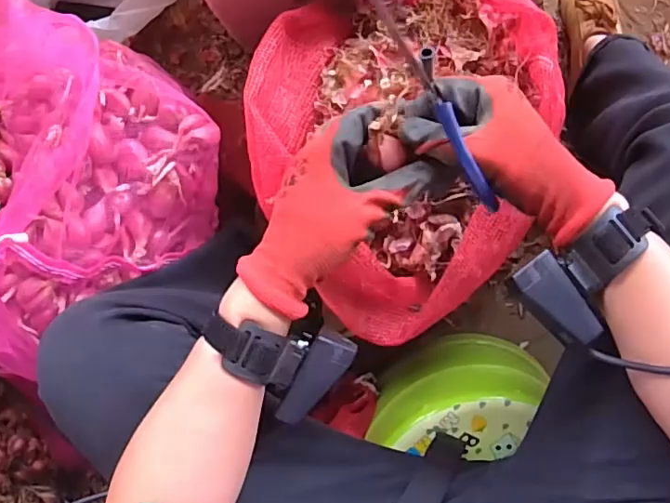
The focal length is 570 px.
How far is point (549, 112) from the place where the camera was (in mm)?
466

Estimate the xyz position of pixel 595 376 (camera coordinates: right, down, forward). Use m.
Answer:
(0.221, 0.115, 0.446)

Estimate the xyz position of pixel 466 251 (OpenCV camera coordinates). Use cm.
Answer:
(12.7, 0.2, 54.7)

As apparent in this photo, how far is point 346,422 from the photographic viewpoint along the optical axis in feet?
2.289

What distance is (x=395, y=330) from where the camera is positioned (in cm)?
54.9

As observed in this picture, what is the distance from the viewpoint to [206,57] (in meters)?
0.846

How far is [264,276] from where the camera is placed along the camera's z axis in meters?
0.356

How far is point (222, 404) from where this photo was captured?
1.154 ft

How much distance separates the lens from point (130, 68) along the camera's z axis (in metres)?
0.548

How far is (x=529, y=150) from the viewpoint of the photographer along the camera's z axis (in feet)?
1.117

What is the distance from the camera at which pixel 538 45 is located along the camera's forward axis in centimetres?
50.8

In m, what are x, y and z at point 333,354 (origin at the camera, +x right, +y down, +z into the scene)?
(0.000, 0.070, 0.383)
